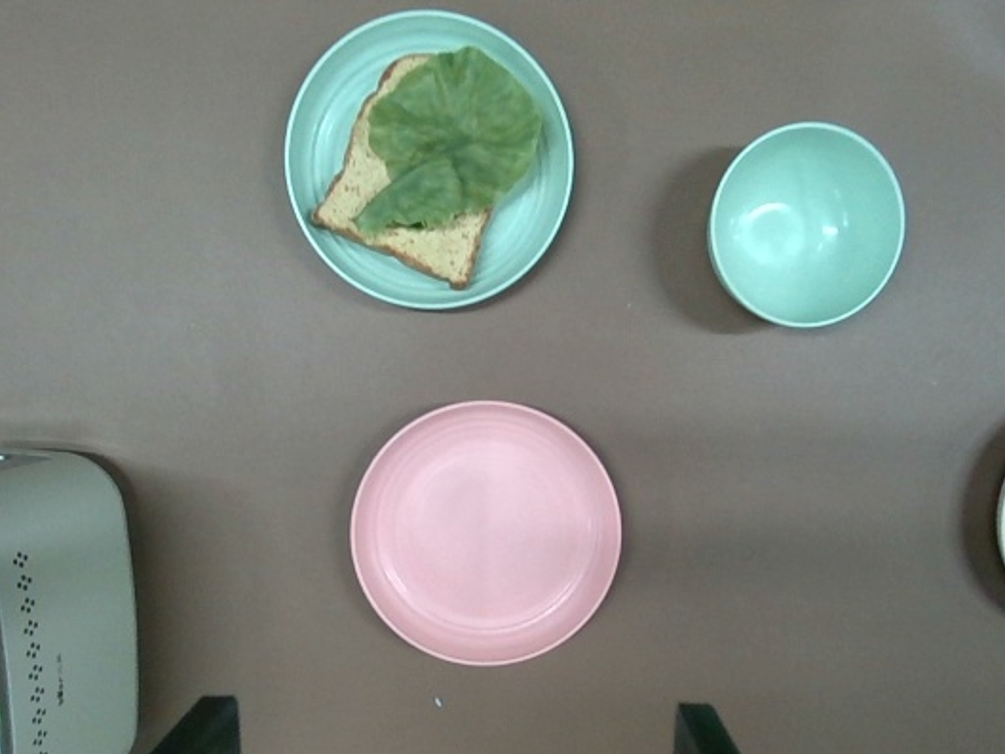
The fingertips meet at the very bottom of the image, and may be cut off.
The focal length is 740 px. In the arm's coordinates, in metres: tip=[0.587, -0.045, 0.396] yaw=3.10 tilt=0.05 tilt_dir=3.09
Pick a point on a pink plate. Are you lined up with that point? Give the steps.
Pink plate: at (485, 513)
Where the gripper would land: (468, 500)
Error right in the picture ≈ 0.013 m
Error up in the picture ≈ -0.010 m
Picture right, in the arm's axes = (cos(yaw), sin(yaw)) = (cos(3.10), sin(3.10)) = (-0.999, 0.042)
Picture up, in the arm's axes = (-sin(yaw), cos(yaw)) = (-0.042, -0.999)
Move = error right · picture right + error up · picture up = 0.013 · (-0.999, 0.042) + (-0.010) · (-0.042, -0.999) = (-0.013, 0.011) m
Target = tip + move = (0.587, -0.045) + (-0.013, 0.011) = (0.574, -0.034) m
Distance to move = √((-0.013)² + 0.011²) = 0.017 m
Lined up (within 0.02 m)? 0.017 < 0.02, so yes
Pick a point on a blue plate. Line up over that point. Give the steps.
Blue plate: at (527, 219)
Where the gripper would land: (468, 500)
Error right in the picture ≈ 0.047 m
Error up in the picture ≈ 0.205 m
Picture right, in the arm's axes = (cos(yaw), sin(yaw)) = (cos(3.10), sin(3.10)) = (-0.999, 0.042)
Picture up, in the arm's axes = (-sin(yaw), cos(yaw)) = (-0.042, -0.999)
Move = error right · picture right + error up · picture up = 0.047 · (-0.999, 0.042) + 0.205 · (-0.042, -0.999) = (-0.056, -0.203) m
Target = tip + move = (0.587, -0.045) + (-0.056, -0.203) = (0.531, -0.248) m
Distance to move = √((-0.056)² + (-0.203)²) = 0.211 m
Lined up before the move (within 0.02 m)? 0.211 ≥ 0.02, so no
